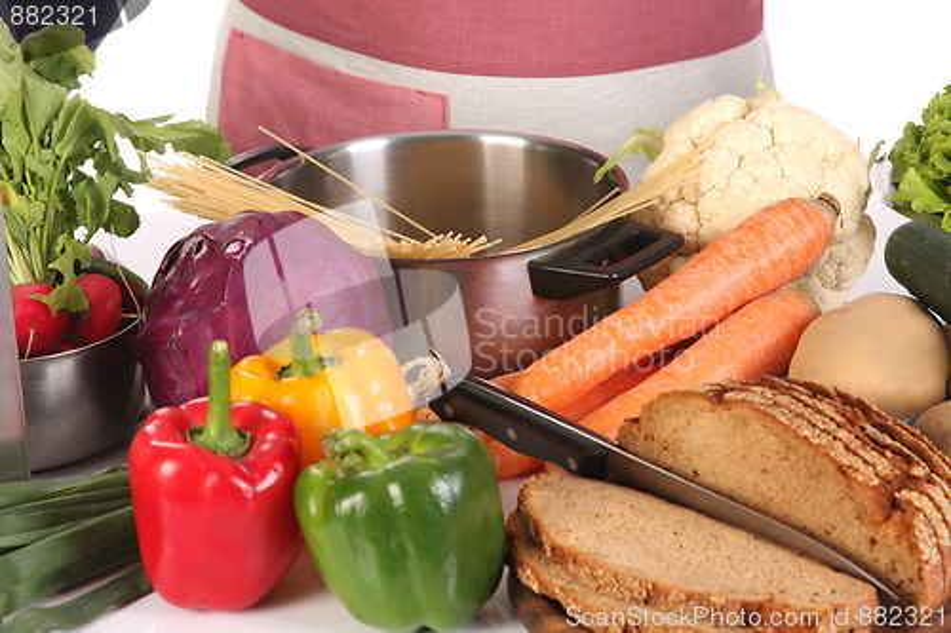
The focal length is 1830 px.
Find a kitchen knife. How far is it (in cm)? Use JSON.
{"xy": [617, 466], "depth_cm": 102.1}
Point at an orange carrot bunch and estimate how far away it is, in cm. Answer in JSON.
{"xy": [683, 312], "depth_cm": 119.0}
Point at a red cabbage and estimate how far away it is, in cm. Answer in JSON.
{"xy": [250, 295], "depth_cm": 107.1}
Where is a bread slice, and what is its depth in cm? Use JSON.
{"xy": [681, 557], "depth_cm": 94.8}
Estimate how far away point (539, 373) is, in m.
1.14
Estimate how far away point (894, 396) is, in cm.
109.1
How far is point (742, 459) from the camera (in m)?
1.00
